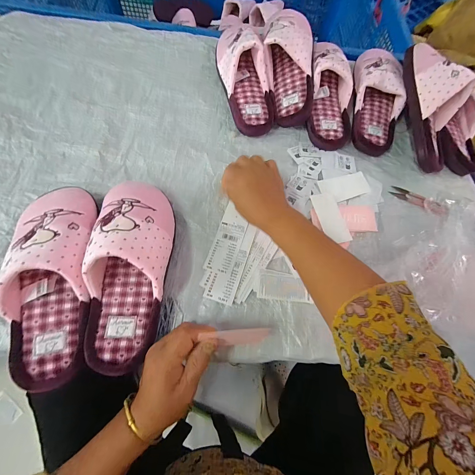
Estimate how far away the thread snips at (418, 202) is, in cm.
45.6
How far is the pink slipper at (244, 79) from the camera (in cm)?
47.2
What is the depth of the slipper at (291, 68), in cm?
48.2
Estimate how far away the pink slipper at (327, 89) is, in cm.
48.2
